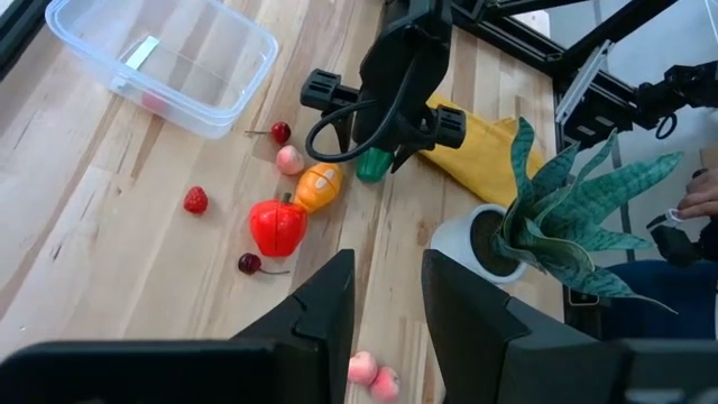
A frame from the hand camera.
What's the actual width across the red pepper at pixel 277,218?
Around 5.7cm.
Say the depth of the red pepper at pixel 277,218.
Around 35.8cm.
